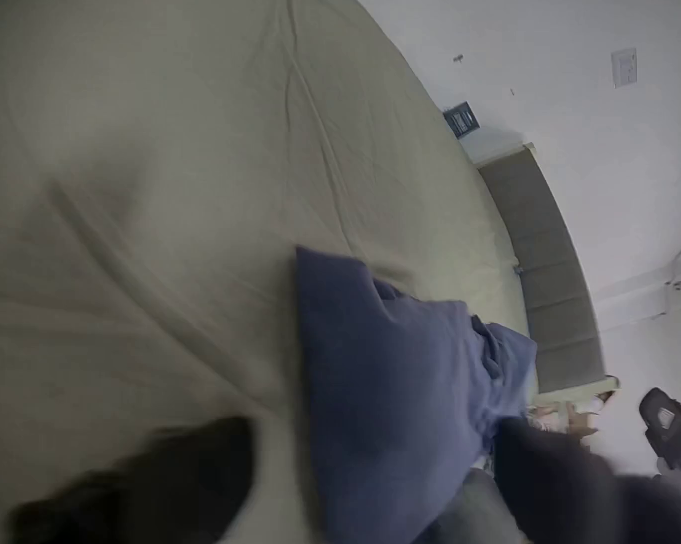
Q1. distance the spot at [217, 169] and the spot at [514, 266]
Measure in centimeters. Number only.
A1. 112

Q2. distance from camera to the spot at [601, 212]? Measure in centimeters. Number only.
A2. 152

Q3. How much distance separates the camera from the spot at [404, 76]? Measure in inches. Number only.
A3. 21

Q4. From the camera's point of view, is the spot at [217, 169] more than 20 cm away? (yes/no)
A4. No.

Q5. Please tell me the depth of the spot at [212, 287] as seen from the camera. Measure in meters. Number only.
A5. 0.10

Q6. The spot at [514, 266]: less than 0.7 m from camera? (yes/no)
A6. No.

